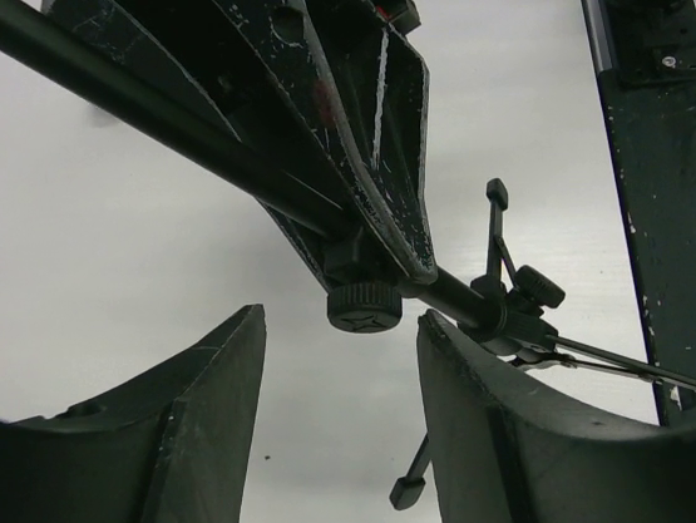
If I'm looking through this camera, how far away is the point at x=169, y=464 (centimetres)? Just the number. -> 6.9
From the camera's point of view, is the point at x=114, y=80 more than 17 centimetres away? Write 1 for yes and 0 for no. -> 0
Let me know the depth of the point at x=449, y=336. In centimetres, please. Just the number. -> 11.7
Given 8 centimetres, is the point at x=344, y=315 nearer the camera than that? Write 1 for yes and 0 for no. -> 0
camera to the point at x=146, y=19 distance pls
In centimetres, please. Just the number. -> 12.3
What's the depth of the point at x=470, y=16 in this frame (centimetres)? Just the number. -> 46.7
